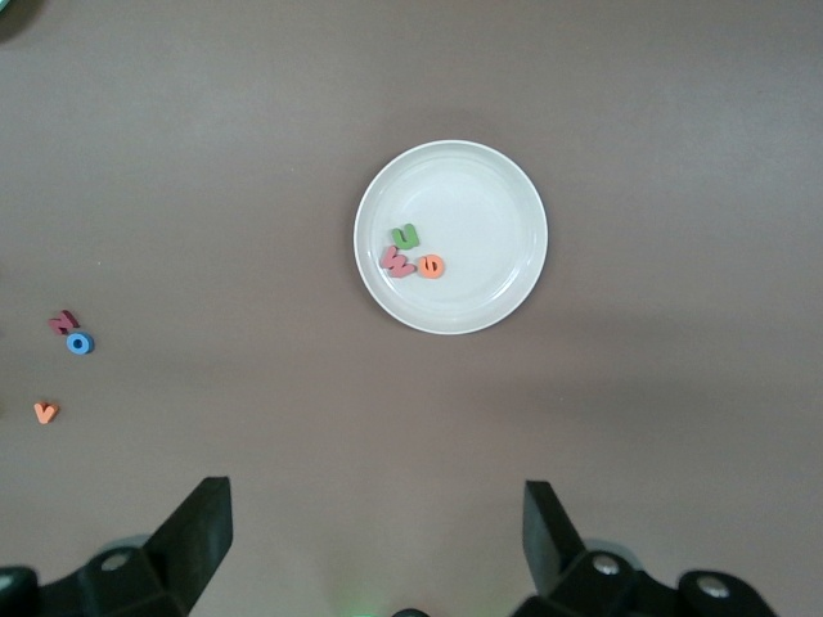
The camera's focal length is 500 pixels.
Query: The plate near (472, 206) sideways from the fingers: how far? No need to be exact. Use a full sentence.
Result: The side offset from the fingertips to the plate near (472, 206) works out to 7 cm to the right.
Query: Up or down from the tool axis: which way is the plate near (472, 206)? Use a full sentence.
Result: In the gripper's own frame, the vertical direction toward the plate near (472, 206) is up.
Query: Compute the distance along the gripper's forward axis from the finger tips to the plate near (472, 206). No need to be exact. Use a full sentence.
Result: Along the tool axis, the plate near (472, 206) sits beyond the tool tip by 37 cm.
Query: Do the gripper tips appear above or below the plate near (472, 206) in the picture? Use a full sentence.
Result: The gripper tips appear below the plate near (472, 206) in the picture.
